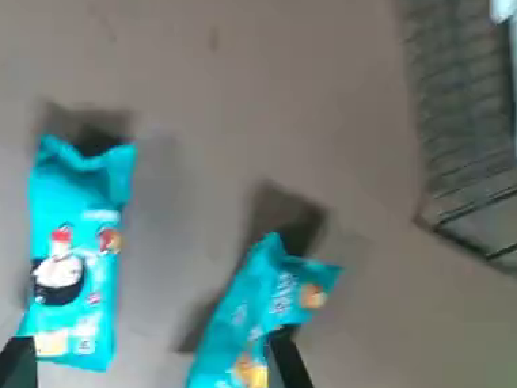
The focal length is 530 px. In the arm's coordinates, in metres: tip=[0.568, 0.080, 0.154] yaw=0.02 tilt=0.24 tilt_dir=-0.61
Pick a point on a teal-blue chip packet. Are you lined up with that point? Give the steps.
Teal-blue chip packet: pixel (78, 193)
Spot straight below the gripper: (122, 219)
Error right in the picture ≈ -0.022 m
Error up in the picture ≈ 0.015 m
Picture right, in the arm's axes = (cos(yaw), sin(yaw)) = (cos(0.02), sin(0.02)) = (1.000, 0.020)
Picture up, in the arm's axes = (-sin(yaw), cos(yaw)) = (-0.020, 1.000)
Move = error right × picture right + error up × picture up = -0.022 × (1.000, 0.020) + 0.015 × (-0.020, 1.000) = (-0.022, 0.015) m
Goal = tip + move = (0.568, 0.080) + (-0.022, 0.015) = (0.546, 0.095) m
Length of the move = √((-0.022)² + 0.015²) = 0.027 m
Lined up (within 0.02 m)? 0.027 ≥ 0.02, so no
